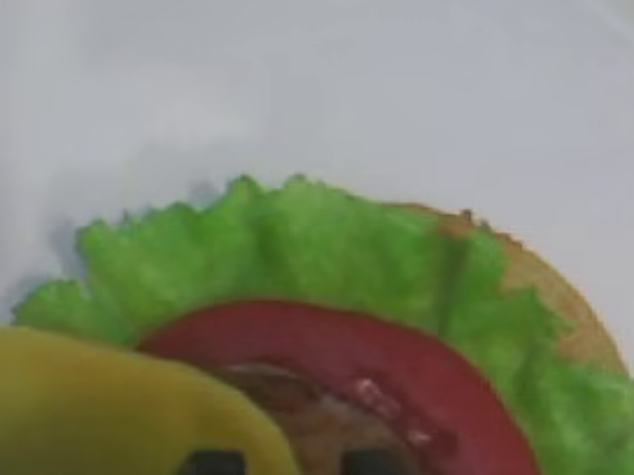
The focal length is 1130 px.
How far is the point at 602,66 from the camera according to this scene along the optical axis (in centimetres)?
20.6

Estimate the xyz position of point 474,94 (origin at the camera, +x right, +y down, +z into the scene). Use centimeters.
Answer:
(2.8, -2.6, 20.8)

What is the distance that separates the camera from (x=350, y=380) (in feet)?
0.55

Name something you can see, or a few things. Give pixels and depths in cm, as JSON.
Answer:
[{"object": "red tomato slice", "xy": [462, 417], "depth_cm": 16.6}]

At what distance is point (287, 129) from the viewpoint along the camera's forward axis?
0.21m

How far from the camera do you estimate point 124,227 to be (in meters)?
0.18

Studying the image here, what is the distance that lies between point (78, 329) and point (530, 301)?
0.07 meters

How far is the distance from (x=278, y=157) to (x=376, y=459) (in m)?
0.10

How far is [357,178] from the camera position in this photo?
0.680 ft

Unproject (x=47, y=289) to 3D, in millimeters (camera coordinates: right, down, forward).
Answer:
(-44, 9, 186)

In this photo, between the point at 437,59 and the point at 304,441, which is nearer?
the point at 304,441

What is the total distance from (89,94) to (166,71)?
15 millimetres

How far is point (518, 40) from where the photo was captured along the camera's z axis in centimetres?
20.8

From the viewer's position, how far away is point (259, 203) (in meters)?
0.18

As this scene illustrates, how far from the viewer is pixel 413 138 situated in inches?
8.17

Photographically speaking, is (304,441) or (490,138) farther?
(490,138)

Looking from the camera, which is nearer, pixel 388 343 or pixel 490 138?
pixel 388 343
